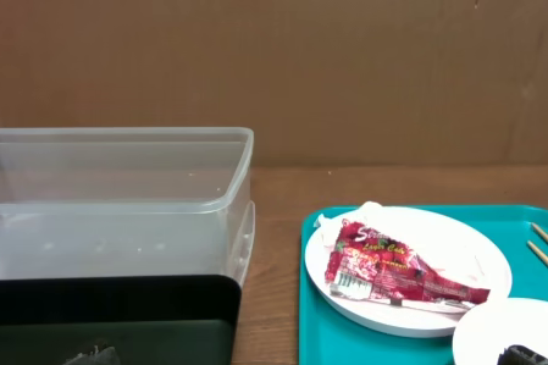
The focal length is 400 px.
(1) is the red wrapper left of the gripper? Yes or no?
Solution: No.
(2) From the camera's view, to reach the red wrapper, which way must the black tray at x=4, y=328 travel horizontally?
Solution: Right.
(3) Which direction in the image, down or up, should the black tray at x=4, y=328 be moved toward the red wrapper?
Solution: Up.
